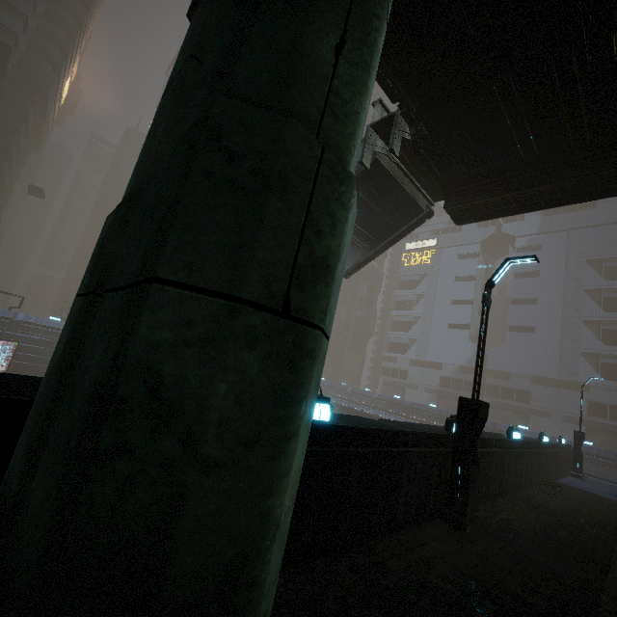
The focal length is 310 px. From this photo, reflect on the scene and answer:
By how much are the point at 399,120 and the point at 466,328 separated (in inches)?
2776

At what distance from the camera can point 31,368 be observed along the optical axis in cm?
3356

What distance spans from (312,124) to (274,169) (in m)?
0.33

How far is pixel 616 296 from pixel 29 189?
9930 centimetres

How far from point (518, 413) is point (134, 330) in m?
74.6

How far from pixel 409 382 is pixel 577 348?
3361 centimetres

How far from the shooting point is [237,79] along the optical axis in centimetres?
110

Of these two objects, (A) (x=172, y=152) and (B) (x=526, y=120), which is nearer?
(A) (x=172, y=152)

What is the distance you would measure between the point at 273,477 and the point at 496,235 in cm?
8798

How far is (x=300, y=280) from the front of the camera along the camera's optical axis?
1.06 meters

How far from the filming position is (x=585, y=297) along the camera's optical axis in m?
57.7

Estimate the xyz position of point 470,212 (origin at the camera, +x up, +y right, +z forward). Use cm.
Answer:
(393, 665, 1262)

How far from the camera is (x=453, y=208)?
1264cm

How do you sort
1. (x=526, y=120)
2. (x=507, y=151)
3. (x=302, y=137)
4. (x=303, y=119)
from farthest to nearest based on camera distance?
(x=507, y=151), (x=526, y=120), (x=303, y=119), (x=302, y=137)

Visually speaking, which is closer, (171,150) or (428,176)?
(171,150)

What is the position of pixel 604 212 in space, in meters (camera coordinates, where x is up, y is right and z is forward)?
(18.48, 57.12, 59.44)

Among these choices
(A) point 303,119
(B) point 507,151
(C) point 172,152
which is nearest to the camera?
(A) point 303,119

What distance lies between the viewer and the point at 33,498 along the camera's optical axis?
46.3 inches

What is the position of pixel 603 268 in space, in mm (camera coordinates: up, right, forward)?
(7457, 55074, 57500)

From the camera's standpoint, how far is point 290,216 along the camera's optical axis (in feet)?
3.37

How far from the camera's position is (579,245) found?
60.7 metres

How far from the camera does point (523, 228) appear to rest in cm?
6894

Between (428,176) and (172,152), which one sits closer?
(172,152)
